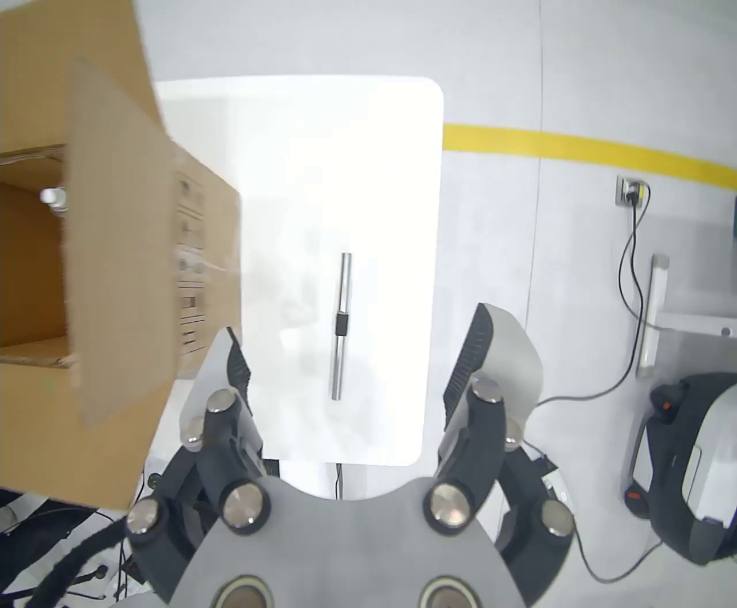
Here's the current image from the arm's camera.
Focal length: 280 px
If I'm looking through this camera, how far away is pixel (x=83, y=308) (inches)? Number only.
6.8
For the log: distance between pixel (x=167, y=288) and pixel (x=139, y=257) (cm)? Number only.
4.5
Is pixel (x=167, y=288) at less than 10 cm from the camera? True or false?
false
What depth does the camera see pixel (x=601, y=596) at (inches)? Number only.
39.5
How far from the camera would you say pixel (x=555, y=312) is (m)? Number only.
0.979
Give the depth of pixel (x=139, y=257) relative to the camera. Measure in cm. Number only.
22.1
